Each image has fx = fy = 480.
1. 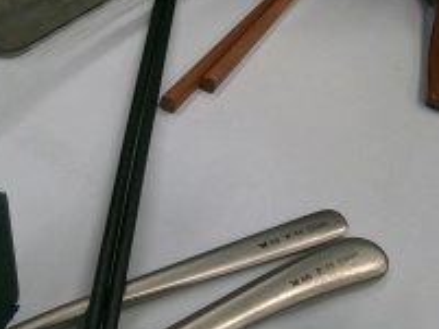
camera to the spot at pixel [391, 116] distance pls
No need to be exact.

23 cm.

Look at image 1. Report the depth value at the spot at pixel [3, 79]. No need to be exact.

21 cm.

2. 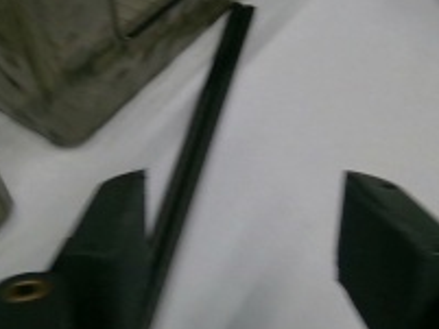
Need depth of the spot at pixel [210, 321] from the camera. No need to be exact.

15 cm.

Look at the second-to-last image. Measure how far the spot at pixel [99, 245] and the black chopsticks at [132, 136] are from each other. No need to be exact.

5 cm.

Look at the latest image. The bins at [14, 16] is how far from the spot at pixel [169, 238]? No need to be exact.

9 cm.

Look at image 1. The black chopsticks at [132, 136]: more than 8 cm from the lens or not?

Yes.

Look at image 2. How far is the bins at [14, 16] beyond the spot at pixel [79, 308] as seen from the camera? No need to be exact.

7 cm.

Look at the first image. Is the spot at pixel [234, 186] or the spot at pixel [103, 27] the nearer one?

The spot at pixel [234, 186].

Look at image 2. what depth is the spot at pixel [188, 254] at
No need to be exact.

16 cm.

